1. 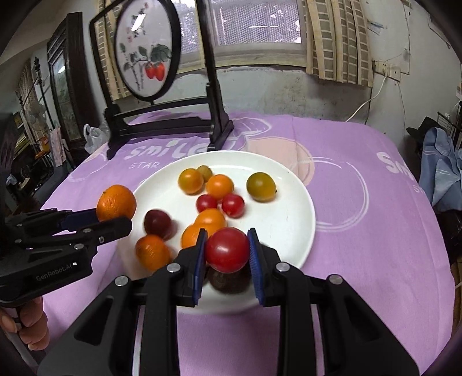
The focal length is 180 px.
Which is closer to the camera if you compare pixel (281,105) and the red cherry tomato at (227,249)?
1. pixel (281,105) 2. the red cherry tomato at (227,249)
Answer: 2
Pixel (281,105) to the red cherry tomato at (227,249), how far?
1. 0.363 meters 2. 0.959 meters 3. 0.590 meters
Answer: 2
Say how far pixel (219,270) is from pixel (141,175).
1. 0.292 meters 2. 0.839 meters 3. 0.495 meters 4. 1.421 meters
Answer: 1
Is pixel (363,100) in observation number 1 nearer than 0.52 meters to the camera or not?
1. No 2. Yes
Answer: 1
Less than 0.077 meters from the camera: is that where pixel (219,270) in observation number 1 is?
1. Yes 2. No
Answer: 2
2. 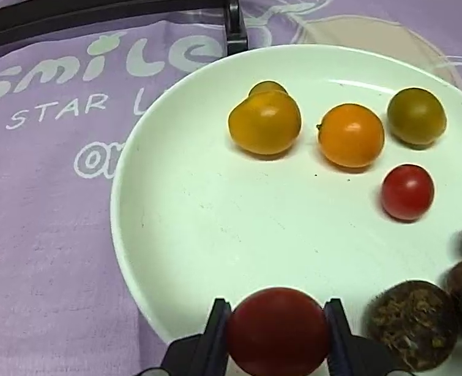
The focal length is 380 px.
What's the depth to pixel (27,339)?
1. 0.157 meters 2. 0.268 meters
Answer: 1
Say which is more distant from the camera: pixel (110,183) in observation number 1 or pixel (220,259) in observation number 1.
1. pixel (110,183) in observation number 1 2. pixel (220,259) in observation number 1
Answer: 1
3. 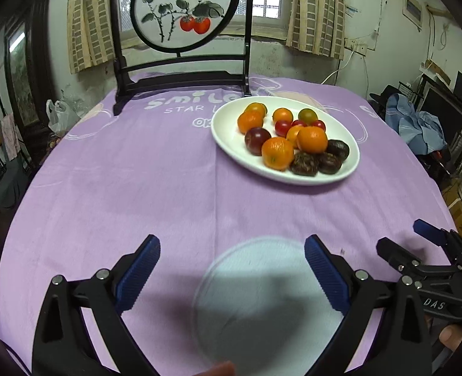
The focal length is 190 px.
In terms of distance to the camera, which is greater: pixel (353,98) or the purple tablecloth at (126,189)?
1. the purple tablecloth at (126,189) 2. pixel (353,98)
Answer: 2
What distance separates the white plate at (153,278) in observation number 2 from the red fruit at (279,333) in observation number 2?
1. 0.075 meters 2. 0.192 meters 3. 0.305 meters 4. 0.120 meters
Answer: 1
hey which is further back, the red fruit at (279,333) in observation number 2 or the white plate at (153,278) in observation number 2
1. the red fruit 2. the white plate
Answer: 2
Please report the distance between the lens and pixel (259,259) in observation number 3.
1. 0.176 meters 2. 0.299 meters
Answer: 1
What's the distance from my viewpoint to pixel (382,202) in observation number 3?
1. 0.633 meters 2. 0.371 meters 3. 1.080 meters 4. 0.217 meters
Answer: 4
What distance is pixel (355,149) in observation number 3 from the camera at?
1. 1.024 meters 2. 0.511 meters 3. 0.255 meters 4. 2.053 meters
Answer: 3
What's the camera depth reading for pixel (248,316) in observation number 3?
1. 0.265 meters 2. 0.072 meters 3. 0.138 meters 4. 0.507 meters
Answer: 3
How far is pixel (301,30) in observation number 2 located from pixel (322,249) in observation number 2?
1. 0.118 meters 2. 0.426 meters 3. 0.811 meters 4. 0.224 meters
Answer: 4
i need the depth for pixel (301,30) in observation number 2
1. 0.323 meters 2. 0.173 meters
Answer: 1
